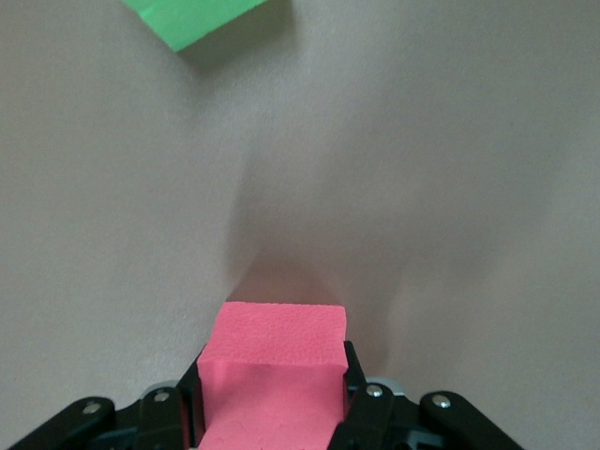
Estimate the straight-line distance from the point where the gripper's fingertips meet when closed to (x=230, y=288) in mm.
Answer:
42

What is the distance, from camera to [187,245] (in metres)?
0.18

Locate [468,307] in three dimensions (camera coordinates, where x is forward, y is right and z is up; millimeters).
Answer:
(182, 84, -41)

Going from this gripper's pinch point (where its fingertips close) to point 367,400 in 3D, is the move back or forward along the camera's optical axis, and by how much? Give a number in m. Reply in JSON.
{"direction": "back", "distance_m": 0.055}

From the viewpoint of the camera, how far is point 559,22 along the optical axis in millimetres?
160

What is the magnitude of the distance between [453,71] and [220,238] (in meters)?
0.13

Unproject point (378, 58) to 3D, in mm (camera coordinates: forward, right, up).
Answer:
(164, 34, 76)

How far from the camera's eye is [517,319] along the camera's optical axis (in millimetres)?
182

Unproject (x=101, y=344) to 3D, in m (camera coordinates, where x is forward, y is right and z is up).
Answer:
(0.187, -0.104, -0.061)

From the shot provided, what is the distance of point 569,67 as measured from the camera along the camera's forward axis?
0.16 meters

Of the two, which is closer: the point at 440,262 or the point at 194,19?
the point at 194,19

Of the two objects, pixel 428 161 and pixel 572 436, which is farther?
pixel 572 436

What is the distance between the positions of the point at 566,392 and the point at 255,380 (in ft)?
0.56

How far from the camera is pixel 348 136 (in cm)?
16.9

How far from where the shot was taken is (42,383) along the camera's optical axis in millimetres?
191

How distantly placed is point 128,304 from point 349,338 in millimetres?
113

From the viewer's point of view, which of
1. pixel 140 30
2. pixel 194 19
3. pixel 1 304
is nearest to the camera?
pixel 194 19

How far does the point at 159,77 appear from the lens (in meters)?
0.17

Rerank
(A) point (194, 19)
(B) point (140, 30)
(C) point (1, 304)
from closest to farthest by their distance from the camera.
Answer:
(A) point (194, 19), (B) point (140, 30), (C) point (1, 304)

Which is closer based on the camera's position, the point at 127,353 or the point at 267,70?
the point at 267,70

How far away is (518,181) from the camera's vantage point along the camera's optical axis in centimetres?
17.1

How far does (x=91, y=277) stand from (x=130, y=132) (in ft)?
0.25

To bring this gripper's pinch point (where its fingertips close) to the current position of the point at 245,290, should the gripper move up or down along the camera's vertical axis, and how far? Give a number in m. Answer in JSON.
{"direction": "up", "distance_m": 0.028}

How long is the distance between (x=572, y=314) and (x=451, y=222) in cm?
7.9

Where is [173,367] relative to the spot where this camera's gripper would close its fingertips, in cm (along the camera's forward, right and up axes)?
(2.5, -5.6, -1.4)

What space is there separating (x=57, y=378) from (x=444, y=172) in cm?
22.5

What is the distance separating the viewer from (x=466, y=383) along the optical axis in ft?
0.62
